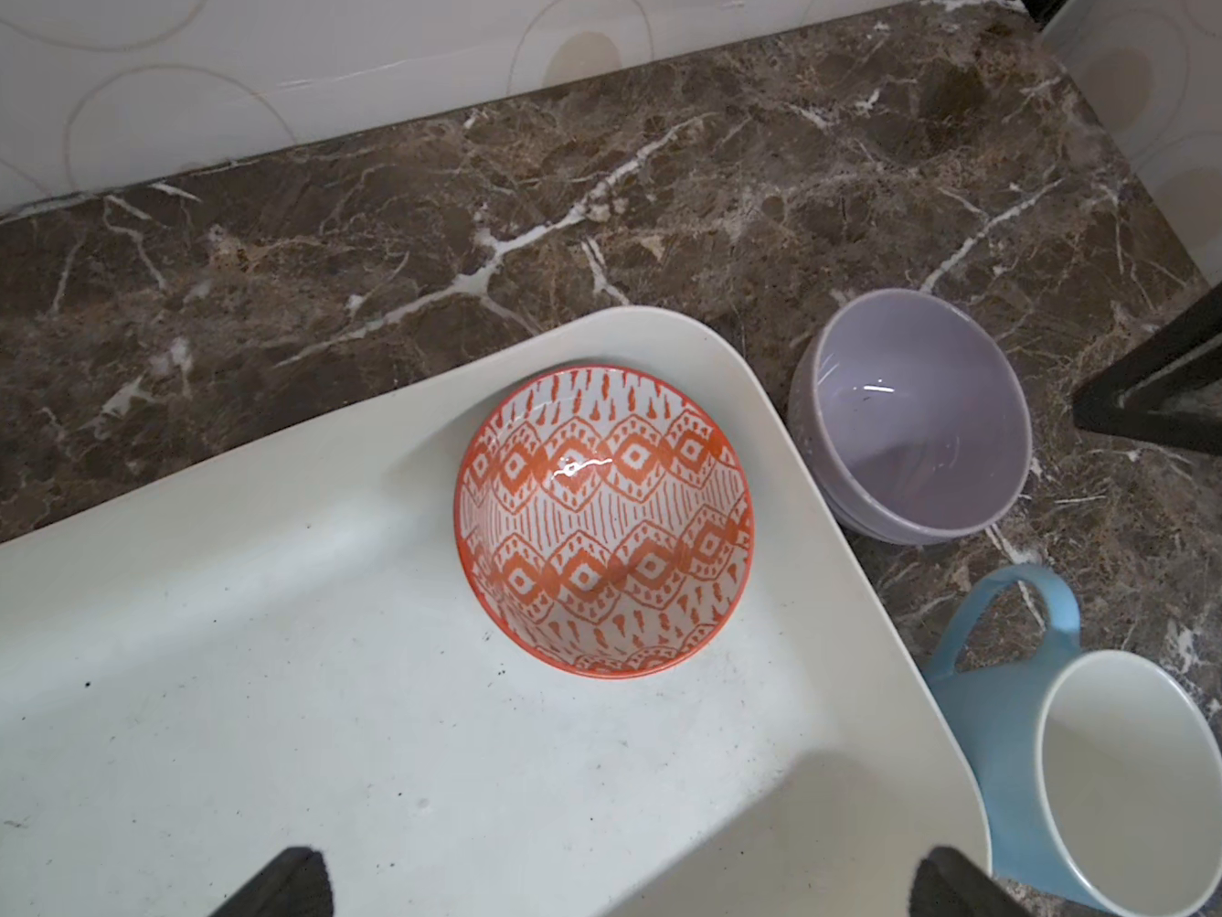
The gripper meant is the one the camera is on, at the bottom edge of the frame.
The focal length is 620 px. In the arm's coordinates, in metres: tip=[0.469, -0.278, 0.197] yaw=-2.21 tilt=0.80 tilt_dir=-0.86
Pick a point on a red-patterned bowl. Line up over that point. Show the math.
Red-patterned bowl: pixel (602, 525)
Going straight down, the gripper lands at: (519, 799)
Gap right in the image ~ 0.032 m
Gap up in the image ~ 0.108 m
Image right, in the arm's axes = (cos(yaw), sin(yaw)) = (cos(-2.21), sin(-2.21)) = (-0.597, -0.803)
Image up, in the arm's axes = (-sin(yaw), cos(yaw)) = (0.803, -0.597)
Move = gap right * image right + gap up * image up = 0.032 * (-0.597, -0.803) + 0.108 * (0.803, -0.597) = (0.068, -0.090) m
New position = tip + move = (0.469, -0.278) + (0.068, -0.090) = (0.537, -0.368) m
Distance to move = sqrt(0.068**2 + (-0.090)**2) = 0.113 m
Lined up before moving (within 0.02 m)? 0.113 >= 0.02, so no
